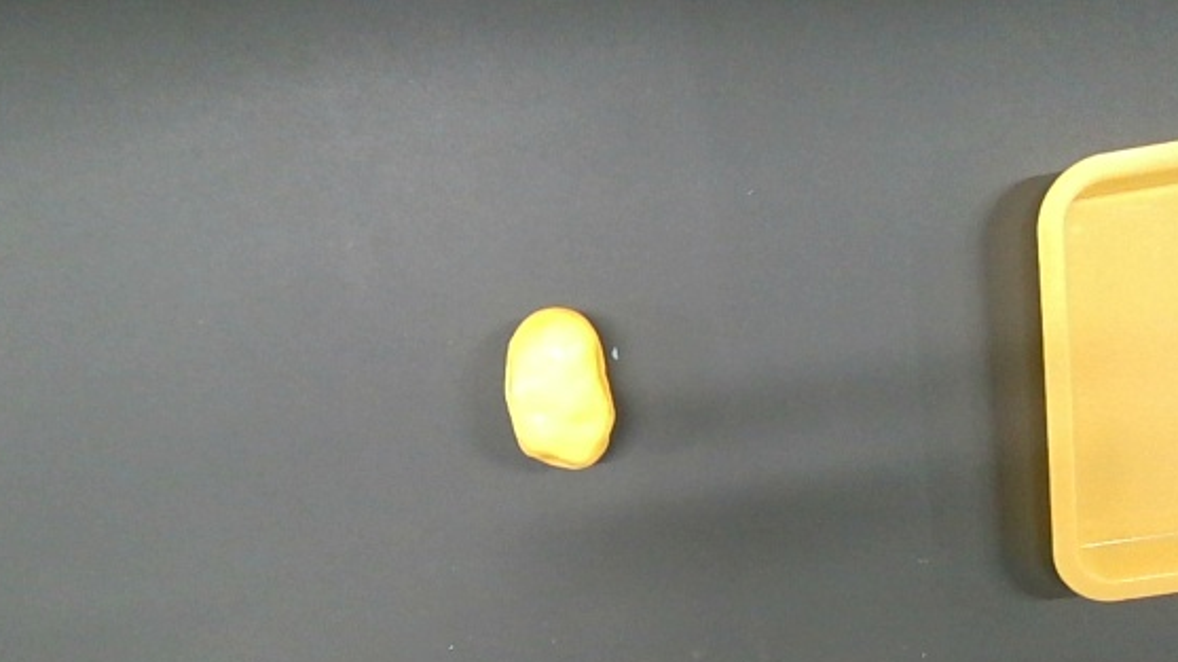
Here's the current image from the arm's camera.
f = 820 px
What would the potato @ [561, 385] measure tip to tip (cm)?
About 9.1 centimeters, I think.
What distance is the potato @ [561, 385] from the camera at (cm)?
Maybe 44.5 centimeters.
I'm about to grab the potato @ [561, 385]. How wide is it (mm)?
61 millimeters or so.
